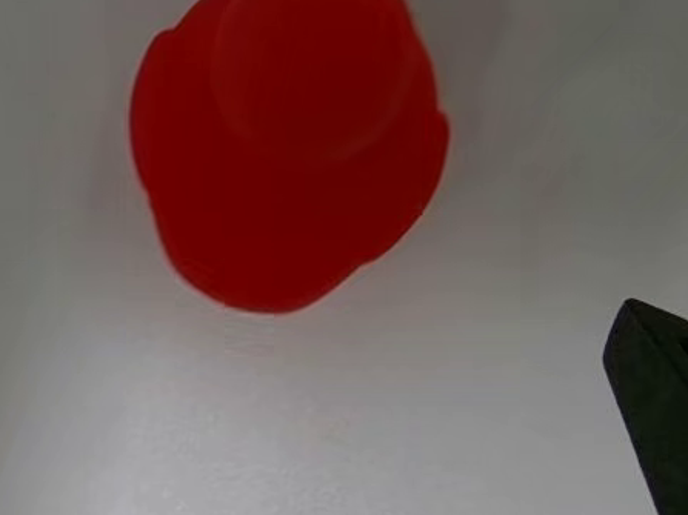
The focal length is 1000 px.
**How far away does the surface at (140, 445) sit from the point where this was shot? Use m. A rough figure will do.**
0.18 metres, roughly.

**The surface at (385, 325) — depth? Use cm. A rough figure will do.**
The depth is 19 centimetres.

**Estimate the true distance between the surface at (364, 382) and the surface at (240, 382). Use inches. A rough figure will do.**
I'd say 1 inch.

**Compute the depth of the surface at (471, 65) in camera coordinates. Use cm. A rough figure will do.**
Depth: 19 centimetres.

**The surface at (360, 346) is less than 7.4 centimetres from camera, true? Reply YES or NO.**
NO.

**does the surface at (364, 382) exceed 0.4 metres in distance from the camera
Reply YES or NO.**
NO.

